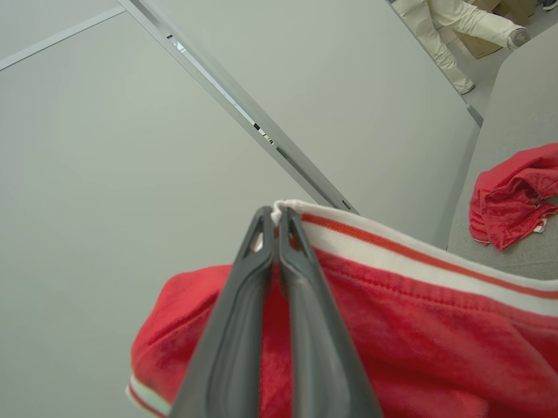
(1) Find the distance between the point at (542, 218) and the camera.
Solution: 49cm
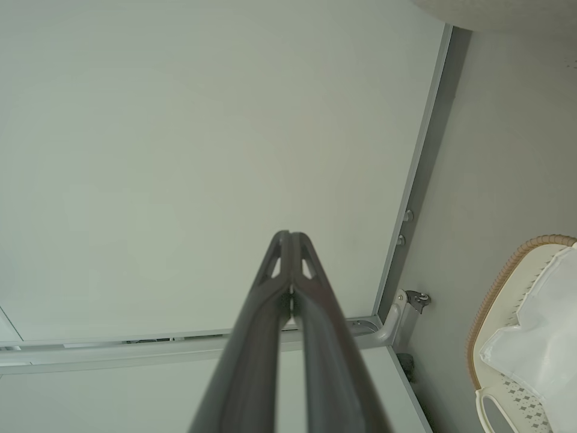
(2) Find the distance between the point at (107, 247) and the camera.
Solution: 76cm
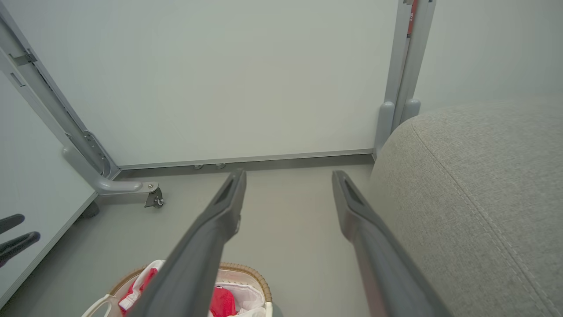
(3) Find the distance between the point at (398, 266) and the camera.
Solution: 6cm
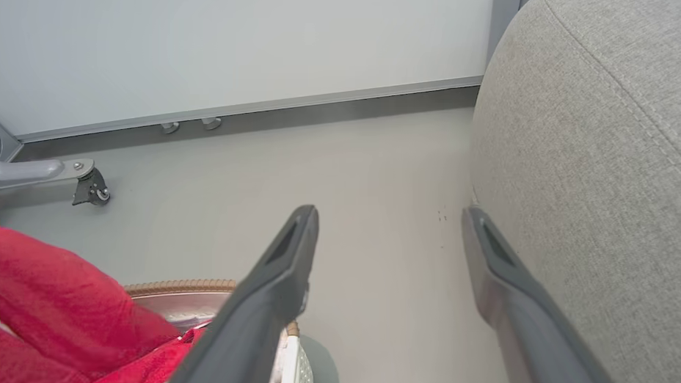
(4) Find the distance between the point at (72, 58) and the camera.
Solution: 68cm
